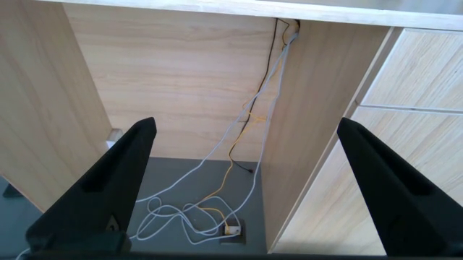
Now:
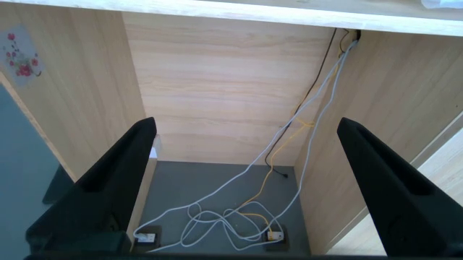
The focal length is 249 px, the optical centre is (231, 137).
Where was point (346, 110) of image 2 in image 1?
[289, 103]
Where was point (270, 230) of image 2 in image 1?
[226, 225]
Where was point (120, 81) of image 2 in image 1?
[64, 74]
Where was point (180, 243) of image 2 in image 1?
[136, 236]
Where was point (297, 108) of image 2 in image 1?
[253, 103]
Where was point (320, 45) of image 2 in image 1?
[266, 38]
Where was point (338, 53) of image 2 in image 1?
[281, 46]
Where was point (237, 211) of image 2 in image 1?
[197, 205]
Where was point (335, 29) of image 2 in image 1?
[276, 22]
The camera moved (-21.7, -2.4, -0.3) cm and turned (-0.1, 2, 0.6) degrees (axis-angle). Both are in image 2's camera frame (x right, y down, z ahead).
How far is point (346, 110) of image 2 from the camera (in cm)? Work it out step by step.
Same point in image 1: (289, 103)
Lens distortion: small
Without the rotation = (289, 103) rotated by (0.1, -2, -0.6) degrees = (280, 102)
Parallax in x = 280 - 346 = -66 px
Pixels from centre = 280 - 231 = 49 px
Depth = (focal length * move right - pixels from centre * move ahead) / parallax = (249 * (-21.7) - 49 * (-0.3)) / (-66) = (-5403.3 - (-14.7)) / (-66) = -5388.6 / (-66) = 81.6 cm
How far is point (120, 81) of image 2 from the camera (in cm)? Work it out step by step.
Same point in image 1: (64, 74)
Lens distortion: small
Without the rotation = (64, 74) rotated by (0.1, -2, -0.6) degrees = (50, 74)
Parallax in x = 50 - 120 = -70 px
Pixels from centre = 50 - 231 = -181 px
Depth = (focal length * move right - pixels from centre * move ahead) / parallax = (249 * (-21.7) - (-181) * (-0.3)) / (-70) = (-5403.3 - 54.3) / (-70) = -5457.6 / (-70) = 78.0 cm
